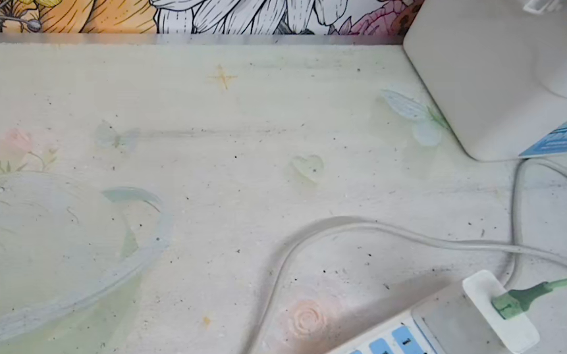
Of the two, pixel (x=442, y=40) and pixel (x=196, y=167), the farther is pixel (x=442, y=40).
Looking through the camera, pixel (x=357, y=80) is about 597 mm away.
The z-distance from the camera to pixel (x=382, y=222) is 478 mm.
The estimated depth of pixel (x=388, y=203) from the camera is 497 mm.
